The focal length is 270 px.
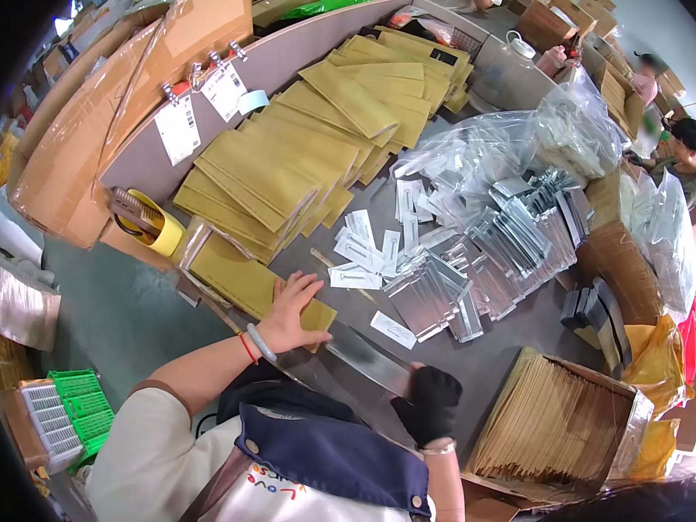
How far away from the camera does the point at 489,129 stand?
1.711 feet

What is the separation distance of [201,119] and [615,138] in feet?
3.091

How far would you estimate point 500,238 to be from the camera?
433mm

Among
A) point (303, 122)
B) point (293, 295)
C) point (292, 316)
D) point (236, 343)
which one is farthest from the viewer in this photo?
point (303, 122)

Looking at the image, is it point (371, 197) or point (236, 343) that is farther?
point (371, 197)

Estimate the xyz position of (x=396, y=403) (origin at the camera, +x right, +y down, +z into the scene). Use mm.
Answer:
(71, 223, 372)

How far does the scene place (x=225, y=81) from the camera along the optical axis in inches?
15.14

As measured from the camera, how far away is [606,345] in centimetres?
39.3

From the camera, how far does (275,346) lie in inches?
14.45

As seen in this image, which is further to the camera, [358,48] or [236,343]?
[358,48]

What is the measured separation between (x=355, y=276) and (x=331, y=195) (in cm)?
15.8

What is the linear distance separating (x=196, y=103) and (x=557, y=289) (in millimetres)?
899

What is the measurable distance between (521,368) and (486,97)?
728 mm

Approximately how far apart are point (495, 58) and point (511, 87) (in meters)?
0.130

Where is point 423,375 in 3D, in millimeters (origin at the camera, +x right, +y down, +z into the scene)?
(113, 177, 373)

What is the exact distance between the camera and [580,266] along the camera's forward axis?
516 mm

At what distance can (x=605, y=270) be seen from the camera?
45.4cm

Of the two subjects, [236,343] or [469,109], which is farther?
[469,109]

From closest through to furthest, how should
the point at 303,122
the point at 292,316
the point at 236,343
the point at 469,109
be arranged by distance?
the point at 236,343
the point at 292,316
the point at 303,122
the point at 469,109

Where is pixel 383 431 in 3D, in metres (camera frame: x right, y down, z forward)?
(0.057, 0.315, 0.419)

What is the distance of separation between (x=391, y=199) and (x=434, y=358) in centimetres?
32.1

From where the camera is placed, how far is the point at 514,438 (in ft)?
1.219

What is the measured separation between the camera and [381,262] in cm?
48.7
